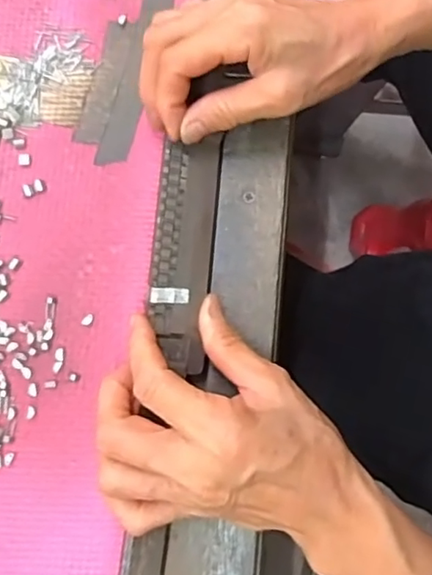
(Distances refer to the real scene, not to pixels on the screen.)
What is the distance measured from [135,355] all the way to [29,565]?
12.7 cm

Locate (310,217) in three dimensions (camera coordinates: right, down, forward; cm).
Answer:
(17.0, -12.7, 100.8)

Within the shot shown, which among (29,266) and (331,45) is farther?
(29,266)

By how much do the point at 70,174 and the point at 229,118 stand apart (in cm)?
10.4

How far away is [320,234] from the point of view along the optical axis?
101.0cm

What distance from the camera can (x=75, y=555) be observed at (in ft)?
1.08

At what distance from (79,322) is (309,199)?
0.74 metres

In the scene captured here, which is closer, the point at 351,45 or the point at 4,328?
the point at 351,45

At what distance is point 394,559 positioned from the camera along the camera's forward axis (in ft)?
0.94

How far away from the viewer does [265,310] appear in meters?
0.33

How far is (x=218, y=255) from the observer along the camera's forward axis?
0.34 metres

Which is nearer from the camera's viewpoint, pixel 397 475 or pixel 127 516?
pixel 127 516

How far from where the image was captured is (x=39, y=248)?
337 millimetres

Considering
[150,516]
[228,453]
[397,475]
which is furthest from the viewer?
[397,475]

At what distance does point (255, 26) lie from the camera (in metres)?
0.26

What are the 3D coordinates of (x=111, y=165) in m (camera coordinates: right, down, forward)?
(-0.061, -0.072, 0.335)

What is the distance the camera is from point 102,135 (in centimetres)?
33.7

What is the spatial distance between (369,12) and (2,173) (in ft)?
0.74

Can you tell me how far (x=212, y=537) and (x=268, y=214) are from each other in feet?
0.58

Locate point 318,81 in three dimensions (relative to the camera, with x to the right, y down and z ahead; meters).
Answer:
(0.053, -0.107, 0.280)

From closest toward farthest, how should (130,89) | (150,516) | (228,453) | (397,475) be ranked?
1. (228,453)
2. (150,516)
3. (130,89)
4. (397,475)

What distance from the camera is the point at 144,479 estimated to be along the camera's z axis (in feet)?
0.94

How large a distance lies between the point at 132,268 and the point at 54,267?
4.4cm
